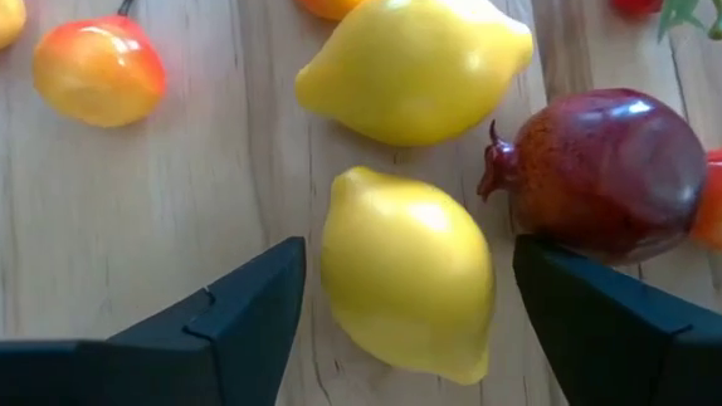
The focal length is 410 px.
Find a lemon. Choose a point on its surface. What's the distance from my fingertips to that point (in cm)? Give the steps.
Where the fingertips would meet: pixel (418, 248), depth ≈ 10.9 cm
Lemon: pixel (406, 272), depth ≈ 8.9 cm
Ahead = object depth - fingertip depth = 8.9 - 10.9 = -2.0 cm
Right of the fingertips ≈ -0.4 cm
Down from the fingertips ≈ 0.2 cm
Straight-line distance = √(ahead² + right² + down²) = √((-2.0)² + (-0.4)² + 0.2²) = 2.0 cm
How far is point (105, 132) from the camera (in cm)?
13.0
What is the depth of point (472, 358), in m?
0.095
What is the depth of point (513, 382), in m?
0.124
